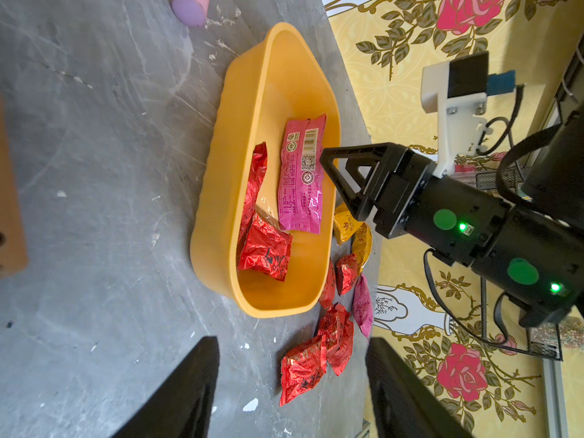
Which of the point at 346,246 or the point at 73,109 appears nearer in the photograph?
the point at 73,109

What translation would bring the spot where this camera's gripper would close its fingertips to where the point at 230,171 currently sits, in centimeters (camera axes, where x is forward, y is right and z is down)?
(8.8, -4.6, -8.3)

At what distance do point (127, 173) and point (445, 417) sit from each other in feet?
0.653

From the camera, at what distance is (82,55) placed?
0.143 m

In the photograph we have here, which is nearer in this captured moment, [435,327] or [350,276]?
[350,276]

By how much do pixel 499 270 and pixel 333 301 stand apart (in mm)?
342

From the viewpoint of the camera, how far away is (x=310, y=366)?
0.344 meters

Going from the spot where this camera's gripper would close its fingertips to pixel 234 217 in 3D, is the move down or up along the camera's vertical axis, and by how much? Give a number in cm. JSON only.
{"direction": "up", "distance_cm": 4.9}

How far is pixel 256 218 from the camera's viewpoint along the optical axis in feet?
0.772

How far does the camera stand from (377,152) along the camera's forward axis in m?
0.208

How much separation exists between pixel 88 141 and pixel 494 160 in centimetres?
96.1

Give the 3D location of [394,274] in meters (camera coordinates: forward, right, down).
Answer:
(0.848, 0.351, 0.176)

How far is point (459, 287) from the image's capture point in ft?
2.462

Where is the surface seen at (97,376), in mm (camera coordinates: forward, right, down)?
(156, -125, 94)

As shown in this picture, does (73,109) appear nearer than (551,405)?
Yes

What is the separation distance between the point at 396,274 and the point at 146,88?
0.858 m

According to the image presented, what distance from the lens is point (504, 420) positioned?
61.7cm

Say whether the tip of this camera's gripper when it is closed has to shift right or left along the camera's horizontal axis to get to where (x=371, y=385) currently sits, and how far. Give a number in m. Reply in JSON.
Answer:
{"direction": "right", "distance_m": 0.031}

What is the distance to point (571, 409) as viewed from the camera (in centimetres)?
56.7

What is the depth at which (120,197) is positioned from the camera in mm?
164

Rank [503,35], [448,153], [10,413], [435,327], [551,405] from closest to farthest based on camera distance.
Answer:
[10,413] < [448,153] < [503,35] < [551,405] < [435,327]

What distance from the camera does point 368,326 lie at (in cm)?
55.8

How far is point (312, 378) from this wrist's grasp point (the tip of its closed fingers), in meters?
0.300

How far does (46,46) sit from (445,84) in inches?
10.58

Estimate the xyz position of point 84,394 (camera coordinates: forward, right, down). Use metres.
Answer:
(0.151, -0.128, 0.101)

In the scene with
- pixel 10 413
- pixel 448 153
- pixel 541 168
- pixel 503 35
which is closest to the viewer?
pixel 10 413
